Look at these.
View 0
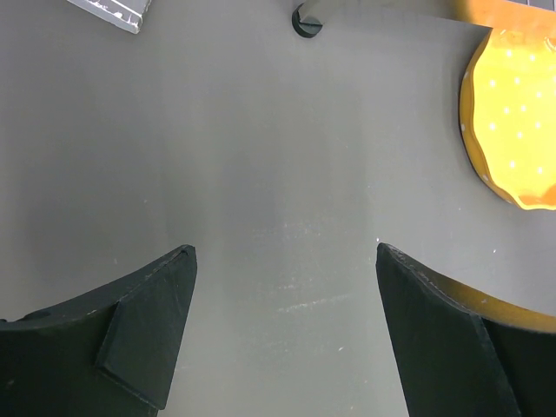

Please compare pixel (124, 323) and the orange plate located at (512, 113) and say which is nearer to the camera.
pixel (124, 323)
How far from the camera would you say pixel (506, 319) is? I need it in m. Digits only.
0.069
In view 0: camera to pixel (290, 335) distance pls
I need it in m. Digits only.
0.254
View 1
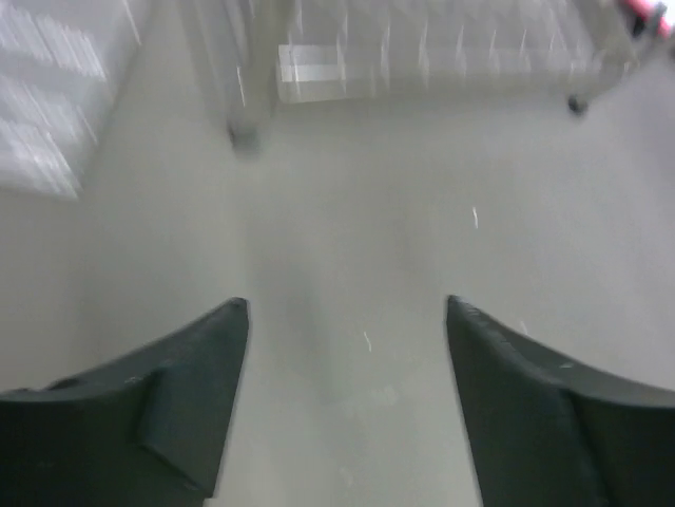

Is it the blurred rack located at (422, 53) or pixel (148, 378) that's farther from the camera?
blurred rack located at (422, 53)
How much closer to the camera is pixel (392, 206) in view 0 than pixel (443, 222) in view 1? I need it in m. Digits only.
0.072
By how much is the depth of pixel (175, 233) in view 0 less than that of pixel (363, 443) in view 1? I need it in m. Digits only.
0.068
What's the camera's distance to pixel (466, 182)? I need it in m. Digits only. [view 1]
0.385
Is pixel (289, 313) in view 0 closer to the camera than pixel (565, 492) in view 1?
Nope
